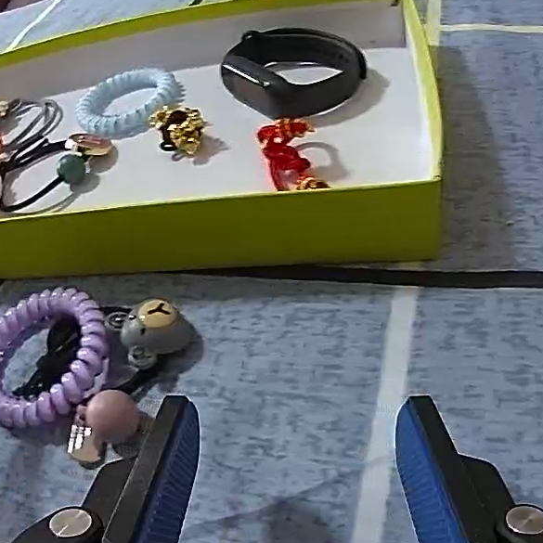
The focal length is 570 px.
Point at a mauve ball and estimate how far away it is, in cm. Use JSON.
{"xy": [113, 419], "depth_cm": 14.9}
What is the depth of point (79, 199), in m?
0.227
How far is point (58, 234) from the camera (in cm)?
18.0
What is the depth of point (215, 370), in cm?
16.5
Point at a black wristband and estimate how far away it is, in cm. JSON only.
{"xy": [248, 75], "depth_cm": 23.4}
